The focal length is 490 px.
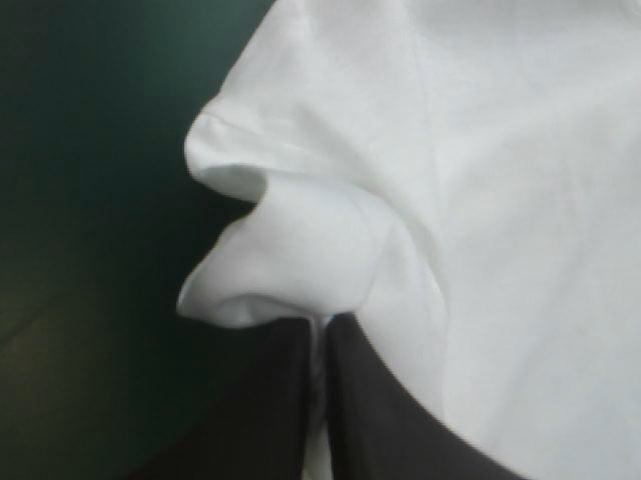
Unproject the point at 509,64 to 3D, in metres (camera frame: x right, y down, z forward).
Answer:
(0.071, -0.055, 0.183)

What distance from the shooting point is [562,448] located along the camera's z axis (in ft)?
0.66

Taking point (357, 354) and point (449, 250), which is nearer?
point (357, 354)

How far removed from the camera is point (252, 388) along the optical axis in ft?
0.27

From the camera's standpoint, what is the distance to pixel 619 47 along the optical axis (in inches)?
7.52

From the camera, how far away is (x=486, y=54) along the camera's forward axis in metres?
0.18

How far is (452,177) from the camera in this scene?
7.01 inches

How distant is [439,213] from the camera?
0.18 metres

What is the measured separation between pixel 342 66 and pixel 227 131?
0.04 meters

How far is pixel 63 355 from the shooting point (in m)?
0.16

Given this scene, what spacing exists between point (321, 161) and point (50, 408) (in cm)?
11.8

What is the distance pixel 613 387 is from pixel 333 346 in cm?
16.6

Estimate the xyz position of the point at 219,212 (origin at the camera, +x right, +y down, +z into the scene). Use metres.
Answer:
(-0.033, -0.001, 0.167)

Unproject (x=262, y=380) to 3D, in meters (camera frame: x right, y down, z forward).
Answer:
(-0.009, 0.028, 0.084)

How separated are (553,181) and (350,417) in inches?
5.91

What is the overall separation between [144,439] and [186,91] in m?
0.12

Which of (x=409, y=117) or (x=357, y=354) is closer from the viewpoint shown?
(x=357, y=354)

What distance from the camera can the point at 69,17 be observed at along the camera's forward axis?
15.7 centimetres

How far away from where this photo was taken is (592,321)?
200mm

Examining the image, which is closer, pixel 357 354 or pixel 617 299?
pixel 357 354
